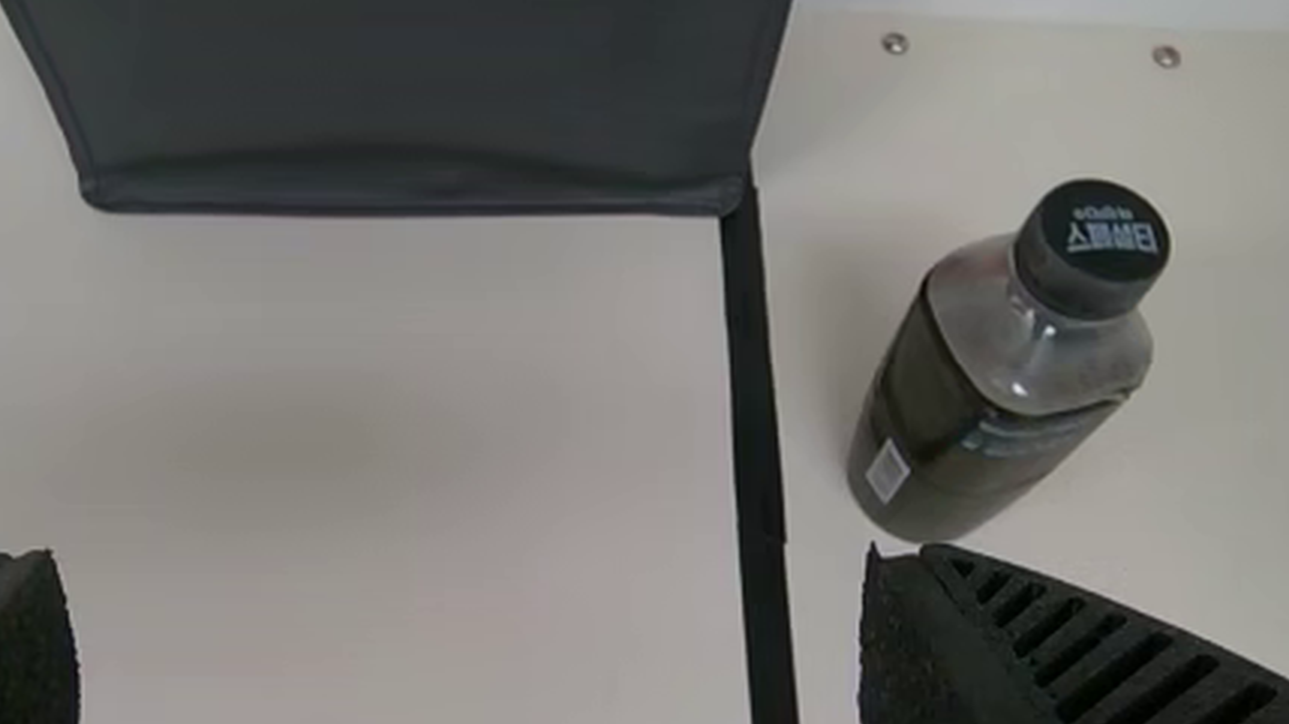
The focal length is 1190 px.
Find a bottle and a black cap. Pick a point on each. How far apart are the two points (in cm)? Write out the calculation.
Bottle: pixel (1020, 349), depth ~ 36.3 cm
Black cap: pixel (1095, 244), depth ~ 33.6 cm
Offset across the image ~ 2.9 cm
Depth offset = 36.3 - 33.6 = 2.7 cm
Straight-line distance = sqrt(offset across the image**2 + depth offset**2) = sqrt(2.9**2 + 2.7**2) = 4.0 cm
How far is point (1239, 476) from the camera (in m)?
0.496
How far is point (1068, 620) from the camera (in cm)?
10.0
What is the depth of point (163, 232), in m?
0.522
